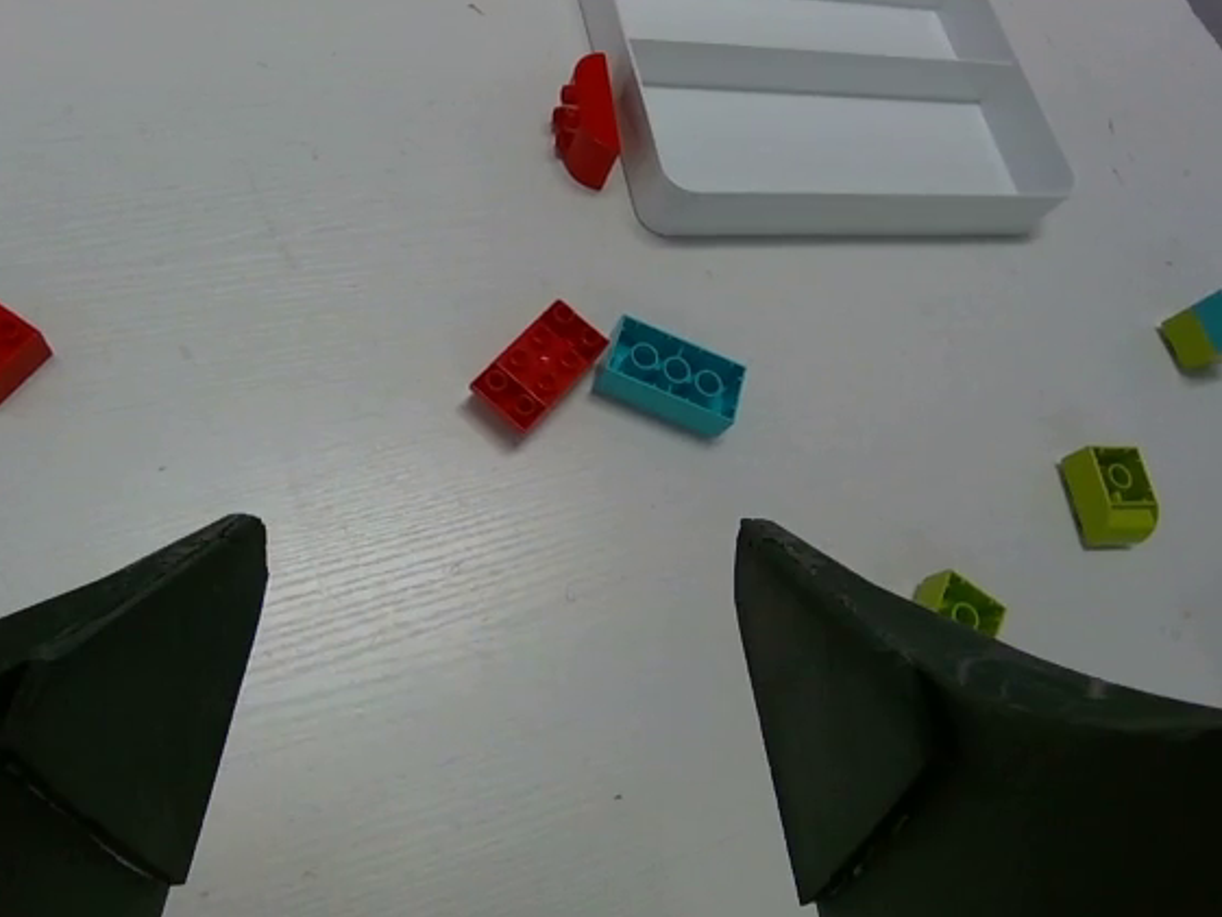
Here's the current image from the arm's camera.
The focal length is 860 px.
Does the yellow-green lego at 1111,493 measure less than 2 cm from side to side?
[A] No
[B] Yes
A
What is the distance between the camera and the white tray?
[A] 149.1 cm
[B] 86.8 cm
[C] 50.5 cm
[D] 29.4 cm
C
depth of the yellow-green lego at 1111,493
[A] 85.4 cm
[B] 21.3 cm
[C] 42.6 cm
C
